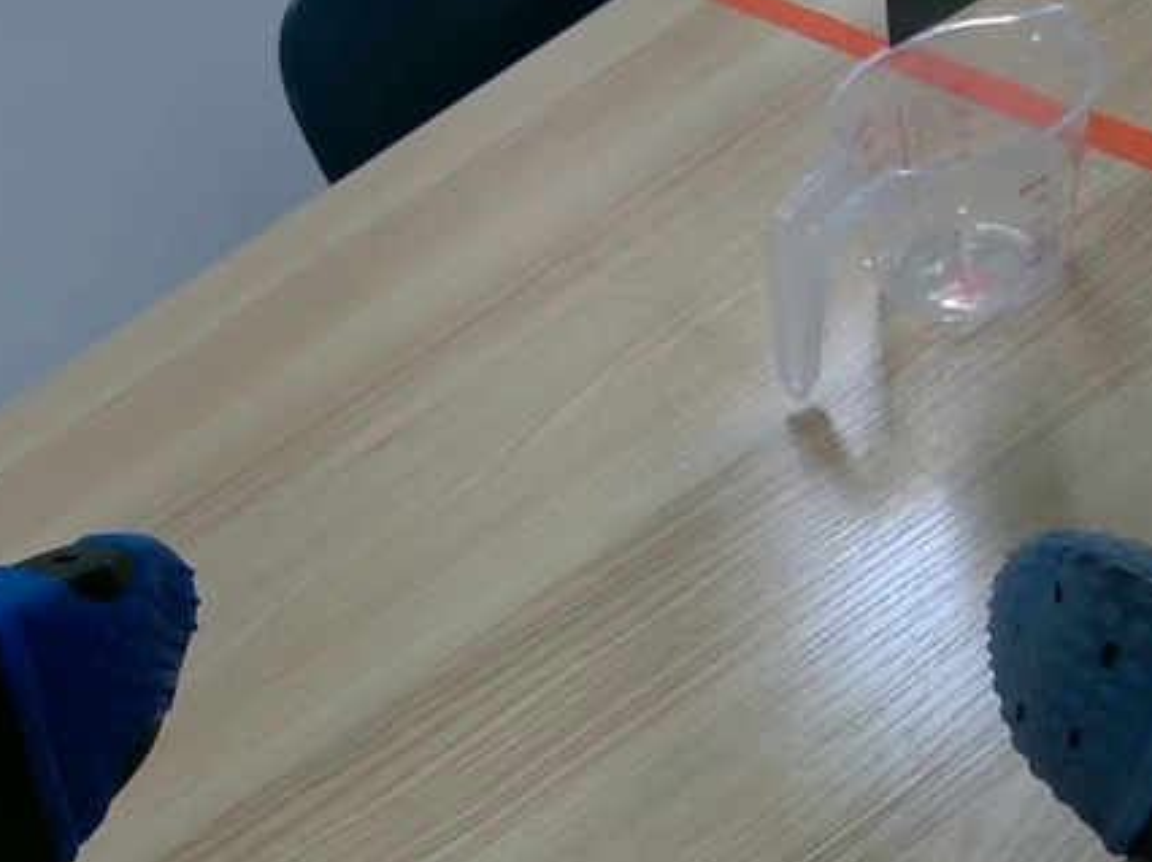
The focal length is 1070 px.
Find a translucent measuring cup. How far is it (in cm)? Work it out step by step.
Position in the image: (961, 125)
Edge pixels: (873, 57), (983, 316)
Span in the image = sqrt((983 - 873)^2 + (316 - 57)^2) = 281 px
True span: about 11.0 cm
Depth = focal length * true span / span in the image = 1070 * 11.0 / 281 = 41.9 cm
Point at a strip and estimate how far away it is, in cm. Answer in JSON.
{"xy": [1129, 139], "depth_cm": 44.9}
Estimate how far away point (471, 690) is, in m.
0.405
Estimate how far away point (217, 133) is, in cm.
107.7
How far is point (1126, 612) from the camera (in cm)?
8.6
